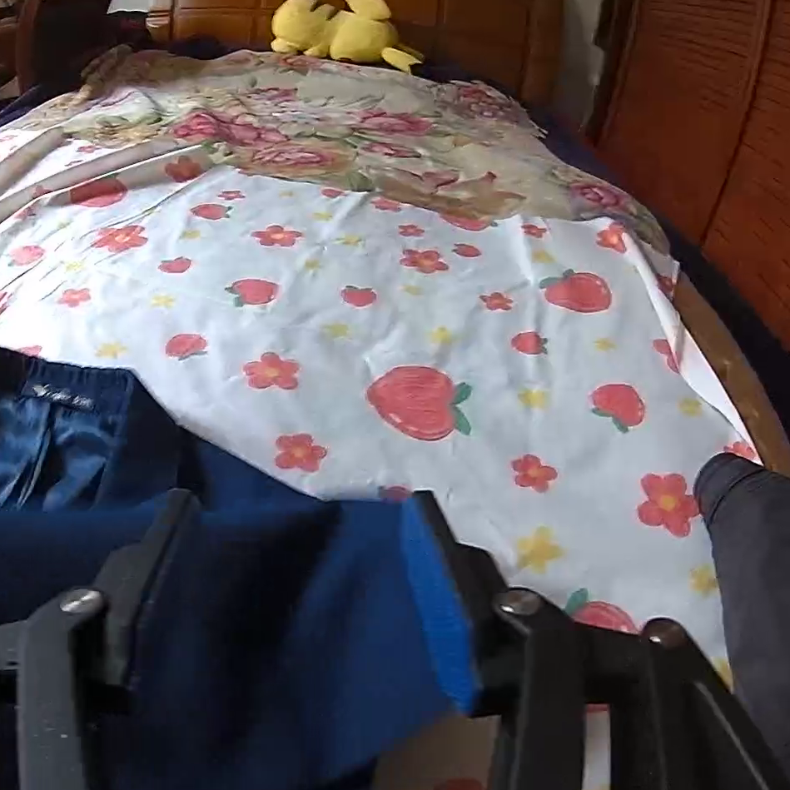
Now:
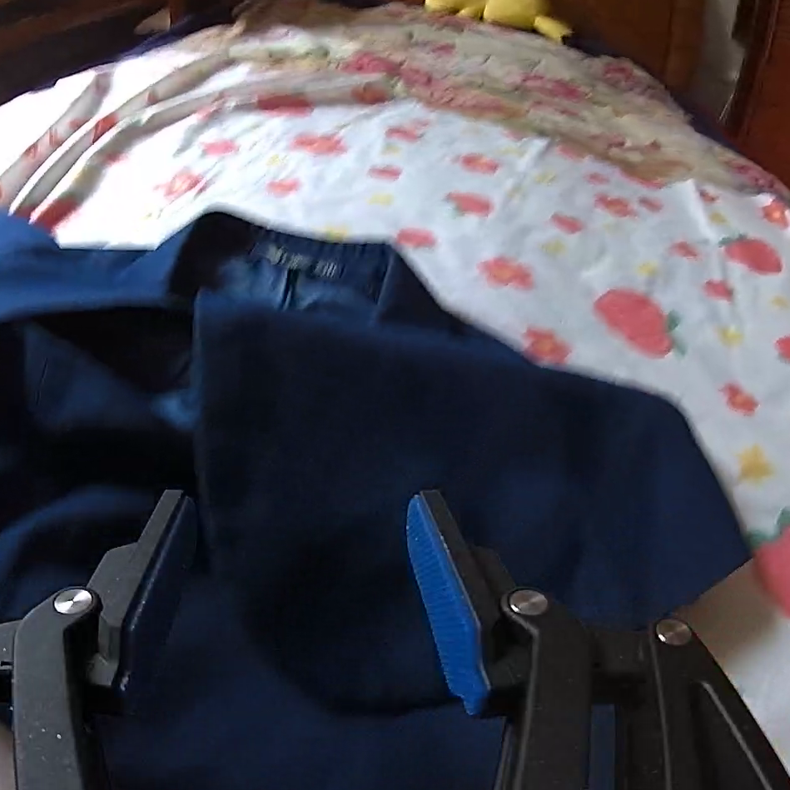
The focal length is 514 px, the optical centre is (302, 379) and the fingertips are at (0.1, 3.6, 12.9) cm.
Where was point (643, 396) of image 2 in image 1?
[376, 507]
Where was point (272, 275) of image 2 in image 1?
[36, 414]
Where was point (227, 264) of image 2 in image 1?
[0, 403]
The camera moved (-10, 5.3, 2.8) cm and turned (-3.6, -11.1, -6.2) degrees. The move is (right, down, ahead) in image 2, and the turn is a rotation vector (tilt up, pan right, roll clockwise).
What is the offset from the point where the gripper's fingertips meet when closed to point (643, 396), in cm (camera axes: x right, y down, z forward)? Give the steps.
Same point in image 1: (376, 507)
Lens distortion: too large to triangulate
Depth by eye ≈ 21.8 cm
Right of the camera ≈ 17.2 cm
Down from the camera ≈ 0.9 cm
Offset = (right, down, depth) - fingertips = (17.2, 0.9, 21.8) - (0.1, 3.6, 12.9) = (17.1, -2.7, 8.9) cm
Is that point where the fingertips would close? no
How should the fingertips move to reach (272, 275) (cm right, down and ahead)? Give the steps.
Same point in image 1: (36, 414)
Lens distortion: too large to triangulate
Depth by eye ≈ 32.5 cm
Right of the camera = (x - centre x) * depth / focal length = (272 - 302) * 32.5 / 514 = -1.9 cm
Down from the camera = (y - centre y) * depth / focal length = (275 - 379) * 32.5 / 514 = -6.6 cm
Offset = (right, down, depth) - fingertips = (-1.9, -6.6, 32.5) - (0.1, 3.6, 12.9) = (-2.0, -10.2, 19.6) cm
Is that point where the fingertips would close? no
